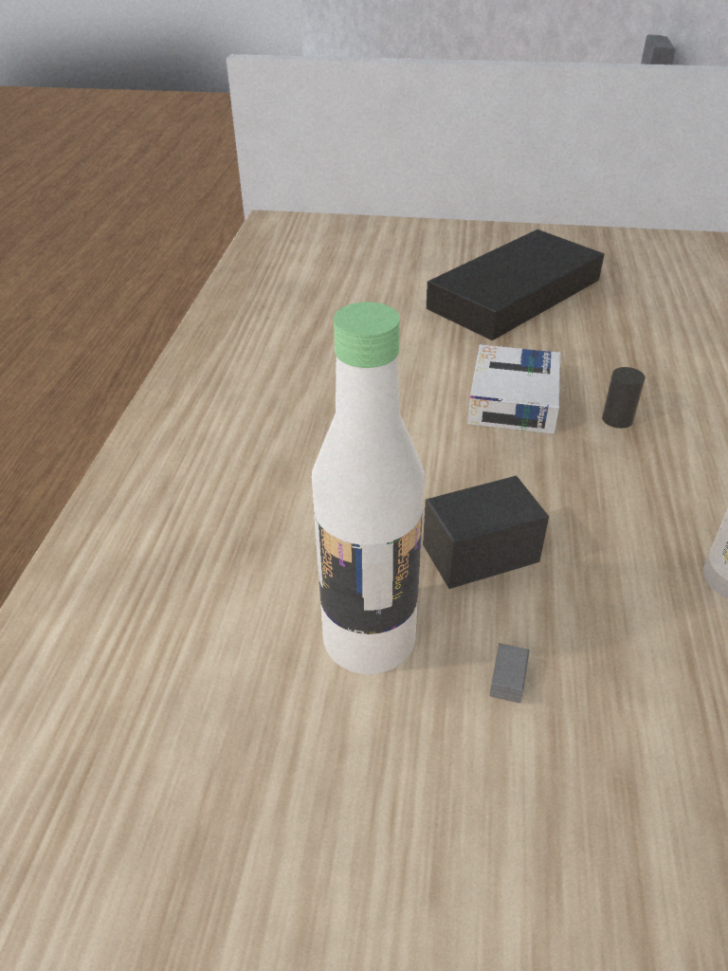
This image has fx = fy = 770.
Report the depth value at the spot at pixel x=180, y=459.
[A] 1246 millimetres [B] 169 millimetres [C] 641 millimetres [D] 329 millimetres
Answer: C
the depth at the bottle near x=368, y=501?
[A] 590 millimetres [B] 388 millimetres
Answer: B
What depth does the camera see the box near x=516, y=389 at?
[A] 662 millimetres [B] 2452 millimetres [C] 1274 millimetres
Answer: A
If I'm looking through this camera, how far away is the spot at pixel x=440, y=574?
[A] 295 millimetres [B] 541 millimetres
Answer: B
